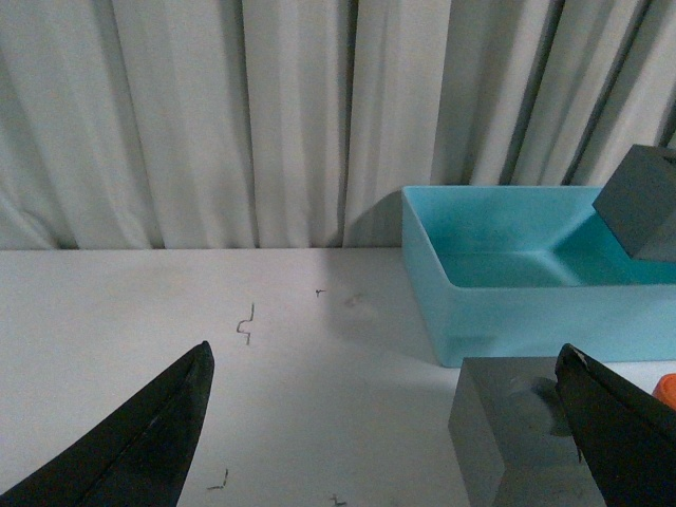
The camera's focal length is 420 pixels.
deeper of the recessed cube at pixel (519,432) and point (27,485): The recessed cube at pixel (519,432)
camera-to-point (40,391) distance: 0.390 m
distance between point (609,152) and the recessed cube at pixel (519,432): 0.451 m
depth of point (609,152): 0.547 m
point-to-point distance point (261,134)–point (40,391): 0.350 m
nearer the camera, point (175,314) or point (64,362): Point (64,362)
depth to point (261,134): 0.507 m
estimated depth of point (546,132): 0.527 m
